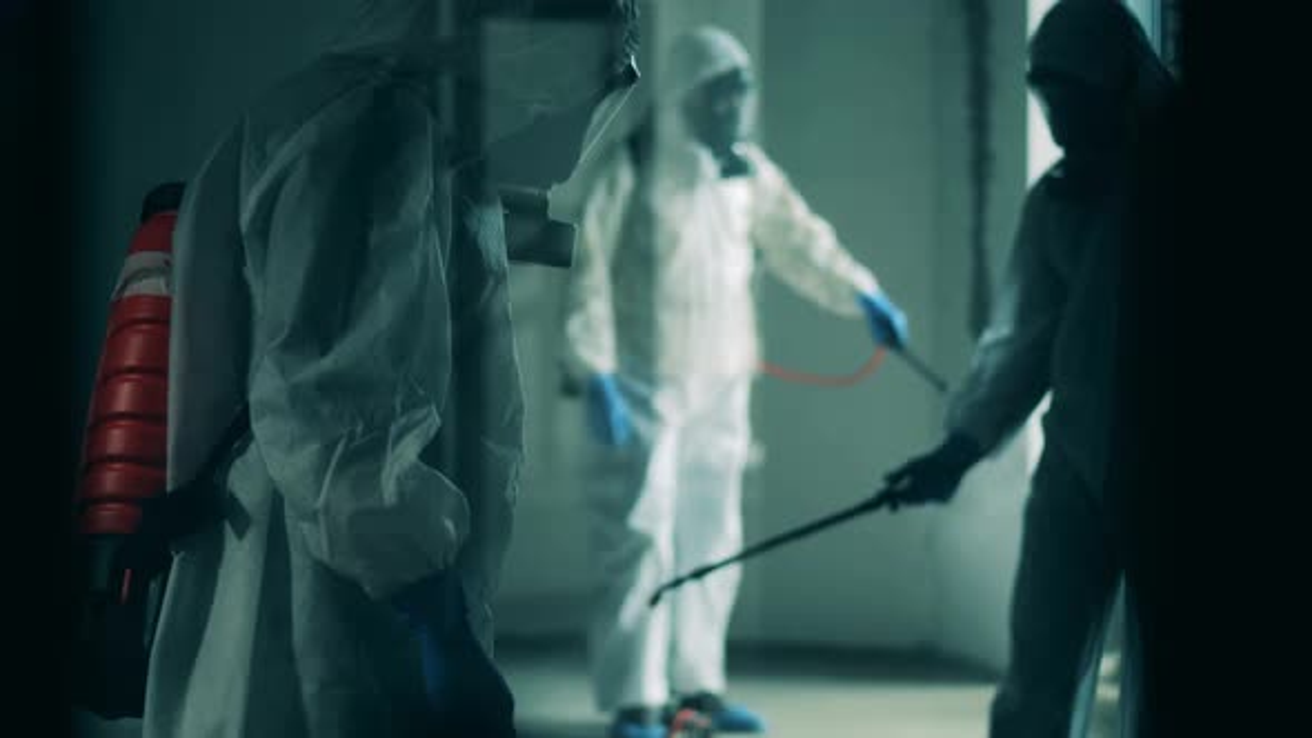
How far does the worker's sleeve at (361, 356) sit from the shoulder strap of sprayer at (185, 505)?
roughly 0.33 meters
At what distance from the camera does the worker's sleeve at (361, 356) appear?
roughly 2.77 meters
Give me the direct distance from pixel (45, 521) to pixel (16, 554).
roughly 0.07 meters
